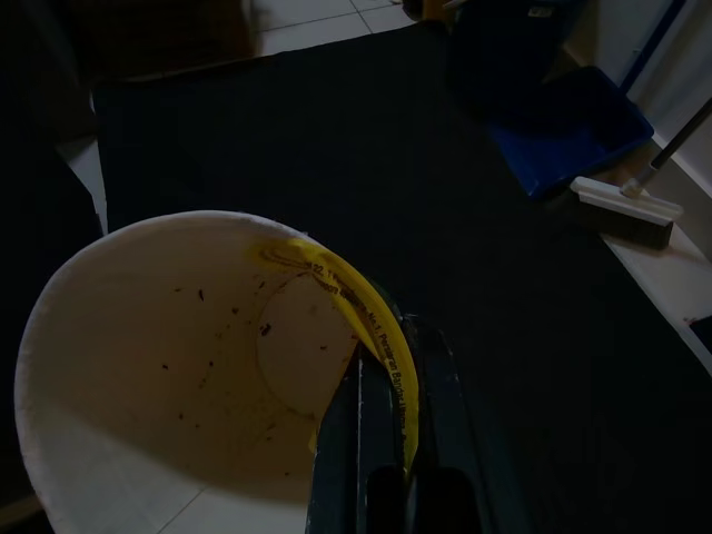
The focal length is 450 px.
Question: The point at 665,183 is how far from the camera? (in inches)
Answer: 28.4 in

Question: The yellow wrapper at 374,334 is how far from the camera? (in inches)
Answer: 2.9 in

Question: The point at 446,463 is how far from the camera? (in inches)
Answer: 2.5 in

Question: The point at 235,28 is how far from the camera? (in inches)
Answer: 33.6 in

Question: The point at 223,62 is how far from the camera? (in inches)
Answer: 35.4 in

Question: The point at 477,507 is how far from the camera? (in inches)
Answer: 2.4 in

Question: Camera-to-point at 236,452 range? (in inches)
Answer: 5.3 in

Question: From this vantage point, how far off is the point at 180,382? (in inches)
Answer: 5.1 in

